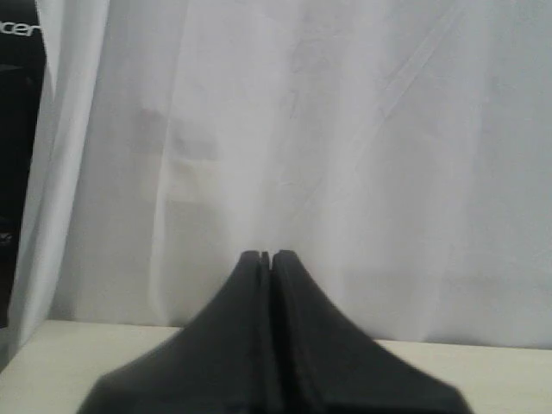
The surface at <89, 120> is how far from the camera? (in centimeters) Roughly 64.5 centimeters
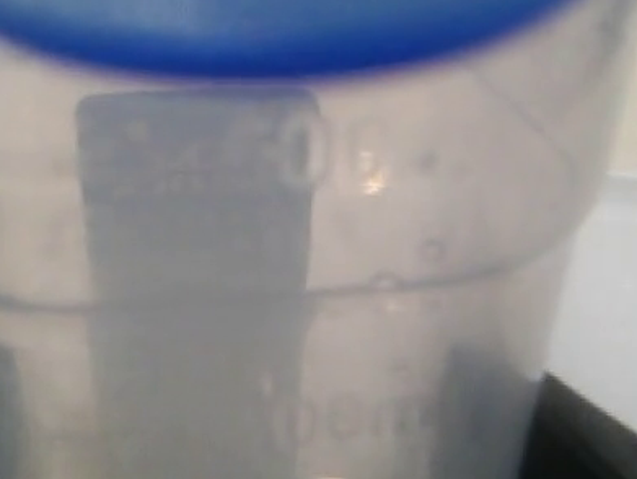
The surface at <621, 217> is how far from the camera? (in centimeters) Roughly 32.3 centimeters
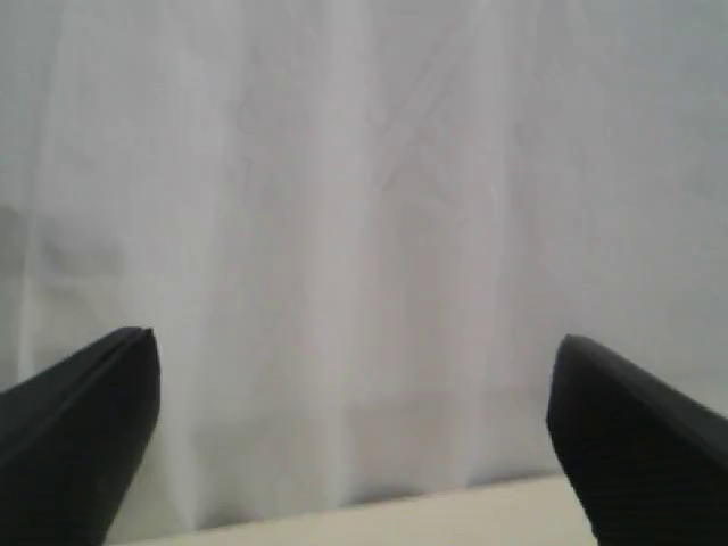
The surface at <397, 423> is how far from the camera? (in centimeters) Roughly 68.5 centimeters
